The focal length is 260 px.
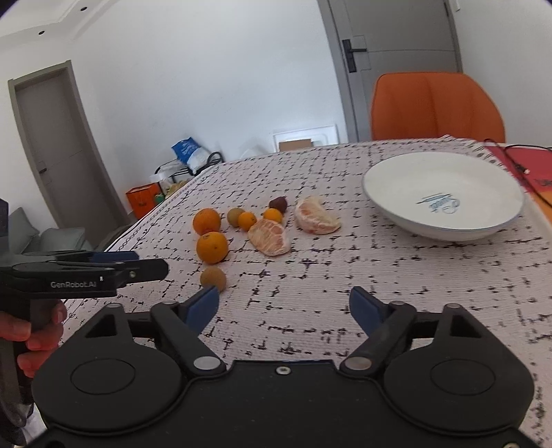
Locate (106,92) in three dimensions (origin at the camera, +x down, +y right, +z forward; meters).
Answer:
(-1.377, -1.807, 1.884)

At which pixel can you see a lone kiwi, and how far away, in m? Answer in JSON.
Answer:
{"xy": [213, 278], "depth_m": 0.243}

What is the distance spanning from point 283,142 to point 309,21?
3.013 ft

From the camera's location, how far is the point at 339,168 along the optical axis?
43.9 centimetres

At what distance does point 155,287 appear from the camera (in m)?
0.277

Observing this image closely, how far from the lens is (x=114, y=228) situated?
243.4 centimetres

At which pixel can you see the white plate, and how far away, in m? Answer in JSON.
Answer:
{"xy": [397, 186], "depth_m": 0.318}

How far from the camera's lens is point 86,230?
2073 mm

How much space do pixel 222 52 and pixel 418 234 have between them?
1.931 meters

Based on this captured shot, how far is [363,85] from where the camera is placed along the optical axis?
56.95 inches

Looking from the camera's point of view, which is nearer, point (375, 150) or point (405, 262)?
point (405, 262)

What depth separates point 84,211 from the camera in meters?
2.049

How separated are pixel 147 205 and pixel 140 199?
10.8 centimetres

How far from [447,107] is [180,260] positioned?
2.850 feet

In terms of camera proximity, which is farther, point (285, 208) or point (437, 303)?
point (285, 208)

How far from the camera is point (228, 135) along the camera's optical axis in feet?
6.313

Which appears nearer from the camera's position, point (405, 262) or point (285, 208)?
point (405, 262)

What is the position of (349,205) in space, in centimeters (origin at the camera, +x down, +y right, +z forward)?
(-2.9, 8.6, 32.9)

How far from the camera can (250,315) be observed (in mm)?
213
